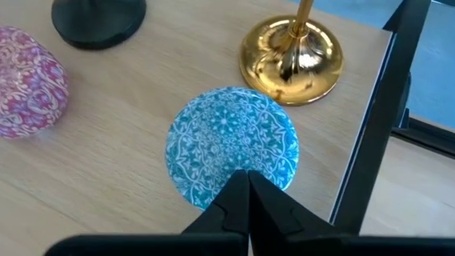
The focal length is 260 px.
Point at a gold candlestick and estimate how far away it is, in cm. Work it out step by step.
Location: (292, 59)
Edges: (246, 80), (333, 35)
Span in pixels = √((333 − 246)² + (80 − 35)²) = 98 px
Actual span ≈ 6.5 cm
Depth = focal length × actual span ÷ span in pixels = 260 × 6.5 ÷ 98 = 17.2 cm
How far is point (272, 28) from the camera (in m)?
0.170
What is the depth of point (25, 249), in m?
0.148
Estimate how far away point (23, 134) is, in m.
0.153
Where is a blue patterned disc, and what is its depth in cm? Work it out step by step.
Location: (233, 134)
Edges: (166, 159), (294, 128)
Span in pixels = √((294 − 166)² + (159 − 128)²) = 132 px
Actual span ≈ 6.3 cm
Depth = focal length × actual span ÷ span in pixels = 260 × 6.3 ÷ 132 = 12.4 cm
